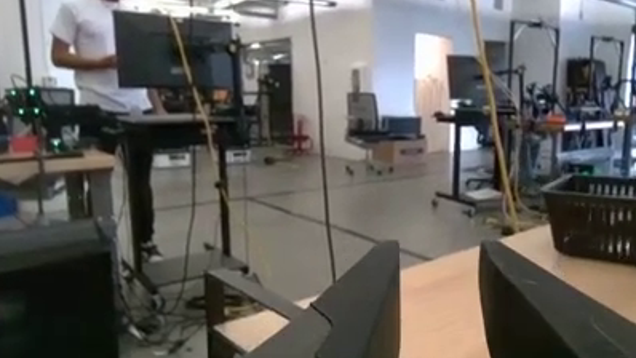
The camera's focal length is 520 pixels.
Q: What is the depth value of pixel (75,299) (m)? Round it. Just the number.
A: 2.18
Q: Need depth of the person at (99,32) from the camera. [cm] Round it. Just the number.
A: 284
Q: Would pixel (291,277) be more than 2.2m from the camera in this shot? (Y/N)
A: Y
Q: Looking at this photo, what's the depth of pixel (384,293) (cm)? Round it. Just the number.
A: 8
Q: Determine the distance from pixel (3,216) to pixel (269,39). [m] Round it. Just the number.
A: 3.29
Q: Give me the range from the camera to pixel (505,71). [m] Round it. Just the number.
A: 4.87
